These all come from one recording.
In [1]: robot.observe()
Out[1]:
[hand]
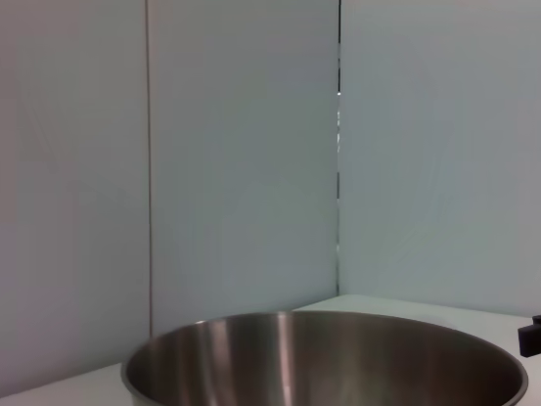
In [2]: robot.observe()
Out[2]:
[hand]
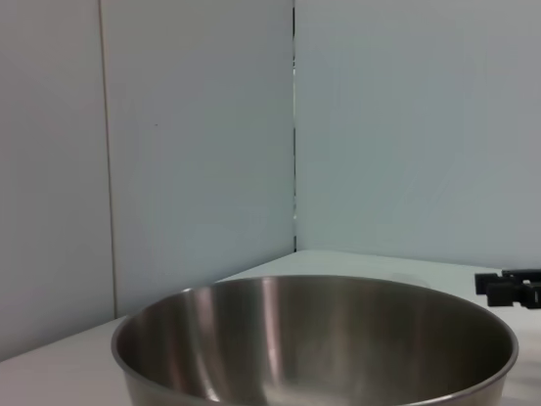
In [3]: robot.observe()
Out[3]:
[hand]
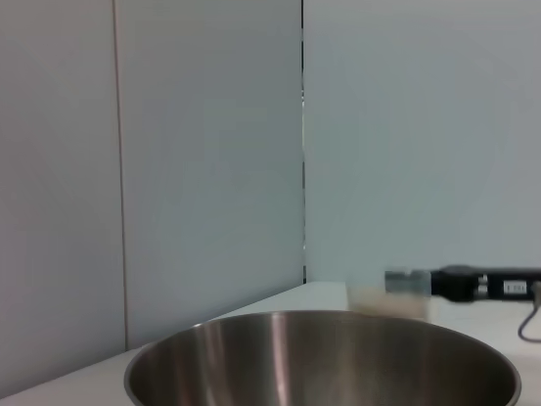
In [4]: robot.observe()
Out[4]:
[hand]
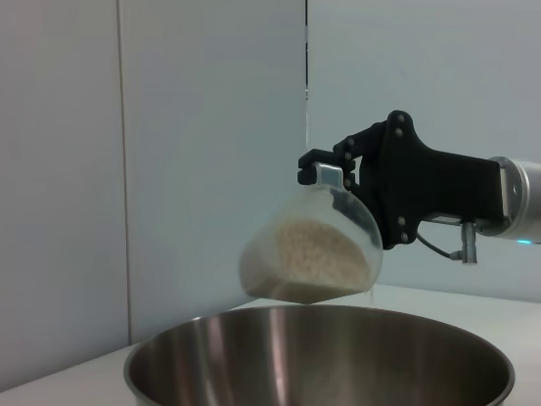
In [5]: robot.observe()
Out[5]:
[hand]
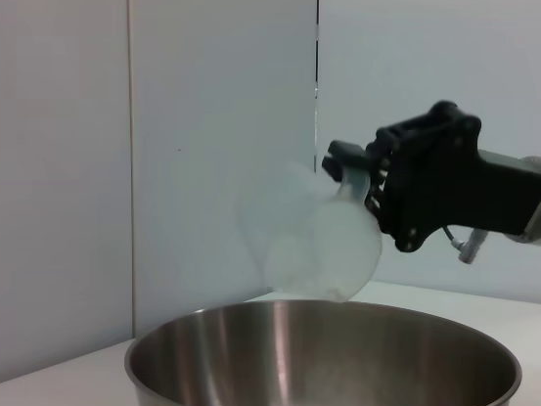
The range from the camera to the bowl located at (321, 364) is 17.1 in.
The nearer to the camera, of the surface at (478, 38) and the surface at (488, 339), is the surface at (488, 339).
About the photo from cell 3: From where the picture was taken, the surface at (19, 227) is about 21.5 in away.
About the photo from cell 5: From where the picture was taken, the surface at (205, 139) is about 29.5 in away.
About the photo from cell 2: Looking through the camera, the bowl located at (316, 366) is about 16.6 in away.
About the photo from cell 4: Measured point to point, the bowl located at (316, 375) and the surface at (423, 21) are 23.8 in apart.
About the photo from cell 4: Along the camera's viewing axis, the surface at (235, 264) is 32.4 in out.
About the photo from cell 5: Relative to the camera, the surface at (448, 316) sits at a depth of 29.2 in.
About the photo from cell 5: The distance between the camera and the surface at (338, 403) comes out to 16.6 in.
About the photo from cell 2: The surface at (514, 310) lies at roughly 25.6 in from the camera.
